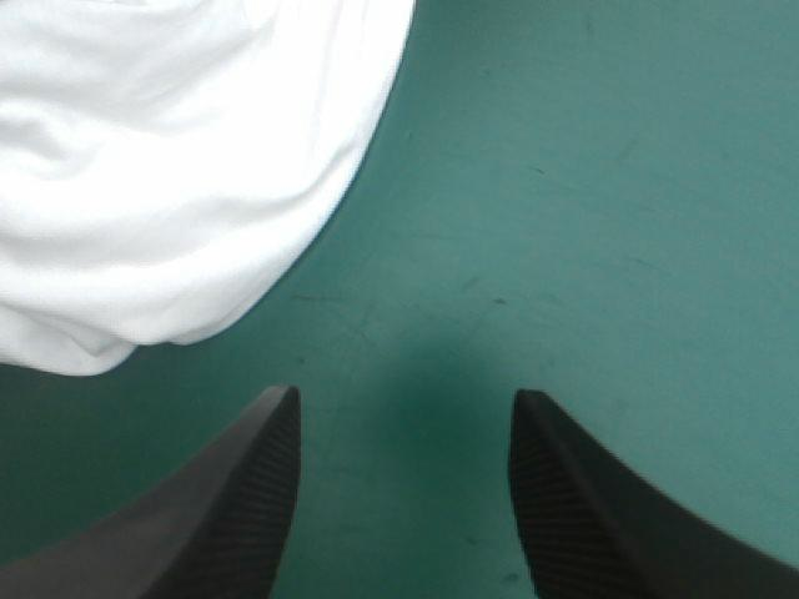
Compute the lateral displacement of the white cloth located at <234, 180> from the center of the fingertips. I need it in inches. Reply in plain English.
For the fingers to line up with the white cloth located at <234, 180>, the hand should shift 2.7 in to the left.
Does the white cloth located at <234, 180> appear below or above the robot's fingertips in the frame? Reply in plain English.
In the frame, the white cloth located at <234, 180> is above the robot's fingertips.
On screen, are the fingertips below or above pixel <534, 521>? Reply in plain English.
In the picture, the fingertips are above pixel <534, 521>.
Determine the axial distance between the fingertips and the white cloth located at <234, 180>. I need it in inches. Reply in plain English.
Ignoring sideways offset, the white cloth located at <234, 180> is ahead of the fingertips along the gripper's axis by 5.6 in.
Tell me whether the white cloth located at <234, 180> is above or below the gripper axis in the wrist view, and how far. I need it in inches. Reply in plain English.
Looking through the wrist camera, the vertical separation between the gripper's forward line and the white cloth located at <234, 180> is 0.8 in up.
